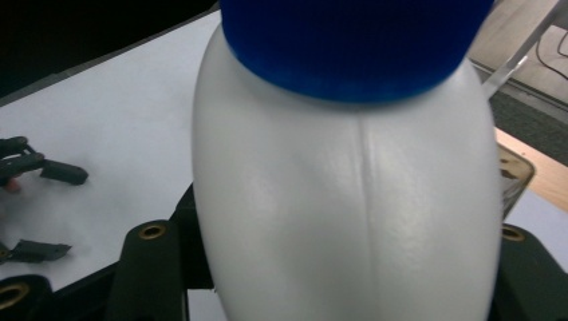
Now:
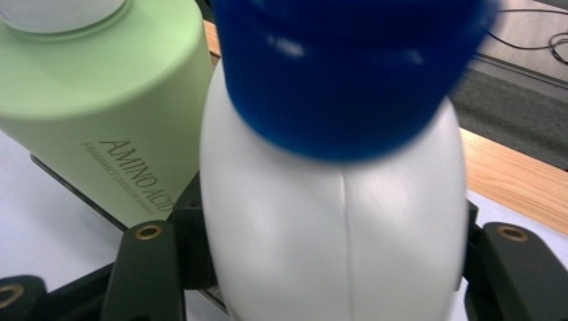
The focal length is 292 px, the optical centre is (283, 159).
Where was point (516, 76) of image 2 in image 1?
out of view
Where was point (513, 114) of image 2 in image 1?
out of view
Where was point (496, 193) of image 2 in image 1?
[555, 202]
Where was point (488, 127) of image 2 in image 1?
hidden
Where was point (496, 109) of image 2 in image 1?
[563, 156]
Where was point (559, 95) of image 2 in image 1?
out of view
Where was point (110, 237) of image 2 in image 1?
hidden
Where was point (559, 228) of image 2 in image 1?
out of view
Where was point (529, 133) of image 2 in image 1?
out of view
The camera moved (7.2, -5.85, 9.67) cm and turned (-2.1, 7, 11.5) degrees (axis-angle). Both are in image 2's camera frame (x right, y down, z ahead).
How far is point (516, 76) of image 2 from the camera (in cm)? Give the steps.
Match in image 1: out of view, so can't triangulate
Depth ≈ 129.9 cm
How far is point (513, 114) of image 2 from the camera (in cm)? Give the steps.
Match in image 1: out of view, so can't triangulate
Depth ≈ 118.4 cm
